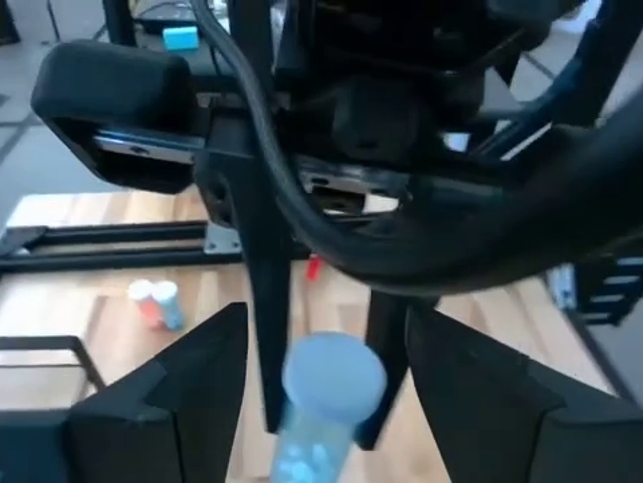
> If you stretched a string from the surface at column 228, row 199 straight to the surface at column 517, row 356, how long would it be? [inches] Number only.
3.4
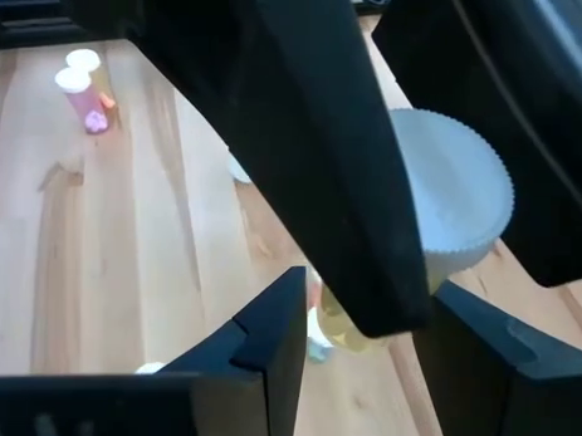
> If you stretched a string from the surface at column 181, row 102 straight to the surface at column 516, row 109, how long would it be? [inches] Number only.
17.0
